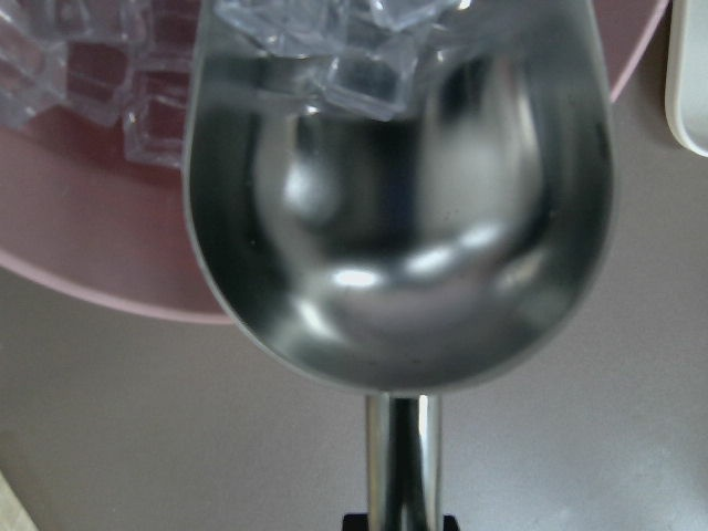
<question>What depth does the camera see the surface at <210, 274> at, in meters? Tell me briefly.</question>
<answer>The surface at <210, 274> is at a depth of 0.115 m.</answer>
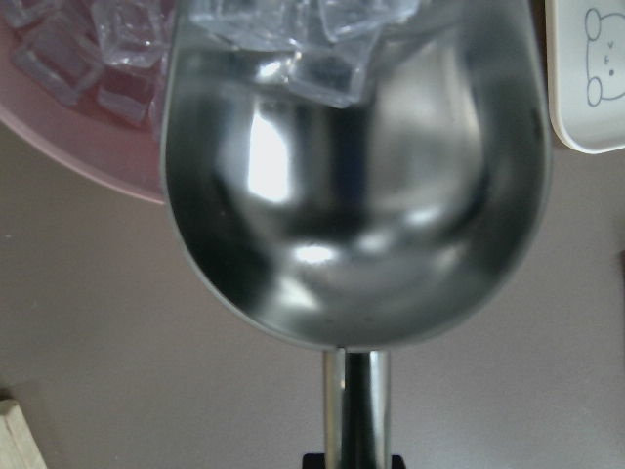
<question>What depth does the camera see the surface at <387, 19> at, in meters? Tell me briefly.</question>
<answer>The surface at <387, 19> is at a depth of 0.126 m.</answer>
